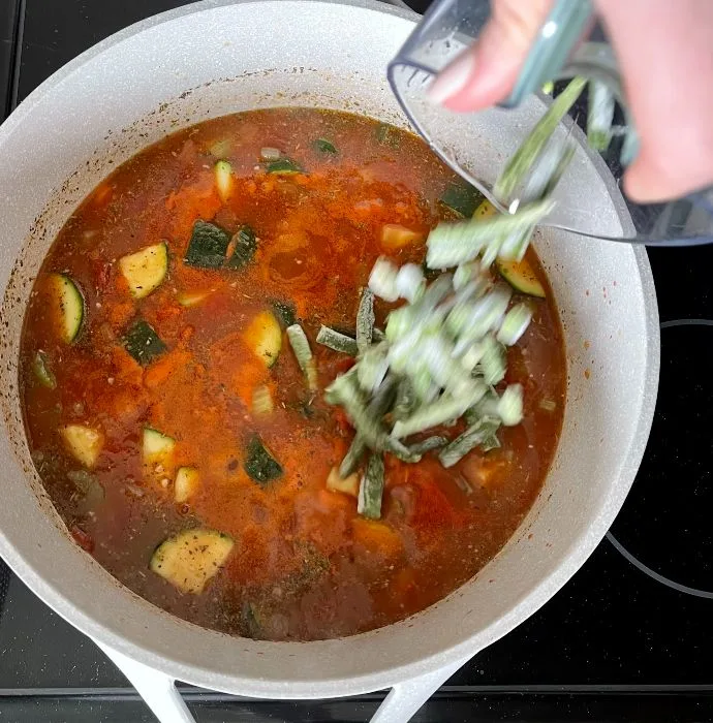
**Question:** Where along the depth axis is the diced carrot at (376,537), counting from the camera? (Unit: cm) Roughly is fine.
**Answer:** 53

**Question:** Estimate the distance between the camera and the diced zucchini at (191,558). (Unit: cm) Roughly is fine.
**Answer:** 52

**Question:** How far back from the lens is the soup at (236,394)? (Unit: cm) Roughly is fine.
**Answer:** 54

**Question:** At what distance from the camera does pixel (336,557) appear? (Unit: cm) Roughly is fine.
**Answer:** 53

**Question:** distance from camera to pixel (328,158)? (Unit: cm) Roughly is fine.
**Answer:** 58

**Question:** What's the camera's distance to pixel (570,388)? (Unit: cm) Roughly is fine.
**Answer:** 55

